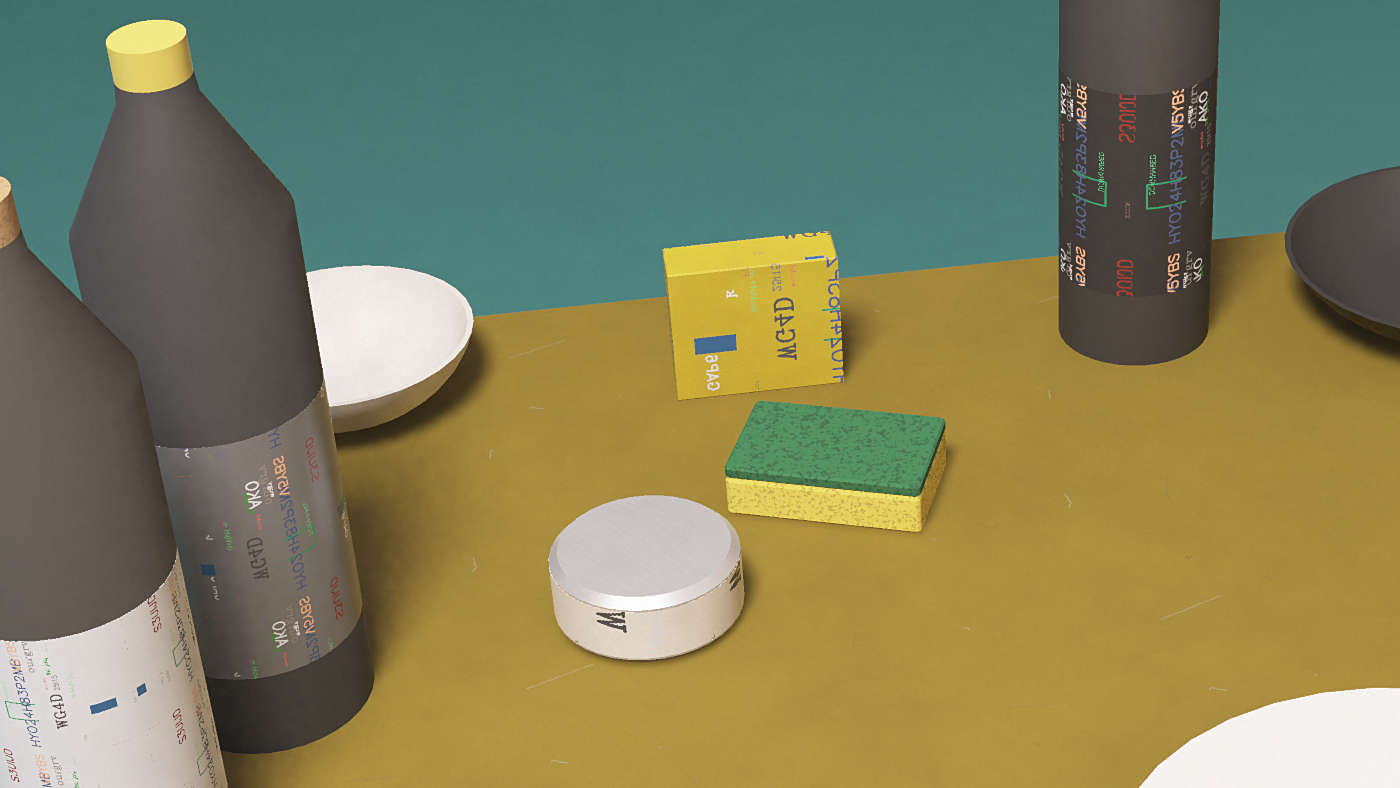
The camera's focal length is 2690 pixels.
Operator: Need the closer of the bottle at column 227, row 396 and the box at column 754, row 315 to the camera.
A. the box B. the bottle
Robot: B
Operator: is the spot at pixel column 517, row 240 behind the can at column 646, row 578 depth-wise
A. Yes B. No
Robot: A
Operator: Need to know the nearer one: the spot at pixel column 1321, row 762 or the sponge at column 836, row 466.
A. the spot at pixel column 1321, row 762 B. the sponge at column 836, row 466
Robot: A
